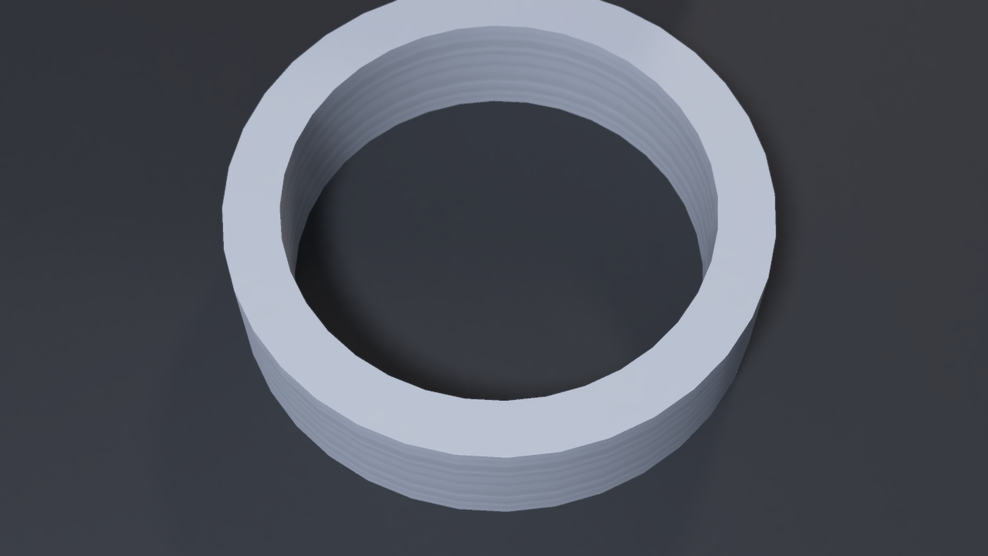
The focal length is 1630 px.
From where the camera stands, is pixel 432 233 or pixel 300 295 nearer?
pixel 300 295

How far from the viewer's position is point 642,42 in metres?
0.300

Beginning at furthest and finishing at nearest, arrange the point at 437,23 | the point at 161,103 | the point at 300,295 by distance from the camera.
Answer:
the point at 161,103
the point at 437,23
the point at 300,295

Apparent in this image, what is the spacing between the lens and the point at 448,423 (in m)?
0.263

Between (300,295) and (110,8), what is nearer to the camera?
(300,295)

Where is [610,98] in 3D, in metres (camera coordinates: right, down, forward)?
(0.022, -0.034, 0.310)

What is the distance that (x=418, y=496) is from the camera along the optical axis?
0.281m

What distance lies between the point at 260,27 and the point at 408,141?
0.136 ft

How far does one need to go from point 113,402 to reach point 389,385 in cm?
5.7

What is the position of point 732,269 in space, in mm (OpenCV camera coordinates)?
(40, -1, 277)

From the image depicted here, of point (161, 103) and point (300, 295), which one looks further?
point (161, 103)

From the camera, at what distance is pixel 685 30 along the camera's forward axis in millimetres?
331

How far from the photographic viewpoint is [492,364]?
0.295 m

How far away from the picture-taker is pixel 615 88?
307mm

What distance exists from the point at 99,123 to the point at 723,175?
0.123 m

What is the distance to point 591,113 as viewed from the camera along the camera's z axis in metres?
0.319

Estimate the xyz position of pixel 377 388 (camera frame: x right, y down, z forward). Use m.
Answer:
(-0.019, 0.018, 0.266)

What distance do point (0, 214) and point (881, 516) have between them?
0.562 ft

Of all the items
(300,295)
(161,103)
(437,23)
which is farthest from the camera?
(161,103)

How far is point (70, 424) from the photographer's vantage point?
0.289 meters

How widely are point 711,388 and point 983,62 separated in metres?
0.101

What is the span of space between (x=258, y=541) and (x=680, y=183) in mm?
102

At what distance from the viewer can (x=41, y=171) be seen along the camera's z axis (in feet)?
1.033
